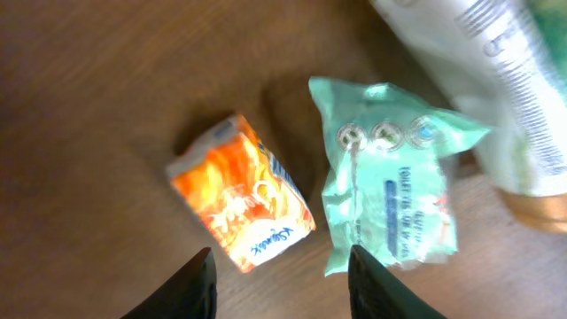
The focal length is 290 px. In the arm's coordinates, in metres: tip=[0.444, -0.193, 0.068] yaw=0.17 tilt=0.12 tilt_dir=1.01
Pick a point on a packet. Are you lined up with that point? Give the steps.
Packet: pixel (231, 181)
Where the gripper would land: (272, 188)
Error right in the image ≈ -0.020 m
Error up in the image ≈ 0.004 m
Image right, in the arm's axes = (cos(yaw), sin(yaw)) = (cos(0.17), sin(0.17)) = (0.986, 0.169)
Image up, in the arm's axes = (-sin(yaw), cos(yaw)) = (-0.169, 0.986)
Move = error right · image right + error up · image up = -0.020 · (0.986, 0.169) + 0.004 · (-0.169, 0.986) = (-0.020, 0.001) m
New position = tip + move = (0.444, -0.193) + (-0.020, 0.001) = (0.424, -0.192) m
Length of the move = √((-0.020)² + 0.001²) = 0.02002 m
Lined up (within 0.02 m)? 0.02002 ≥ 0.02, so no
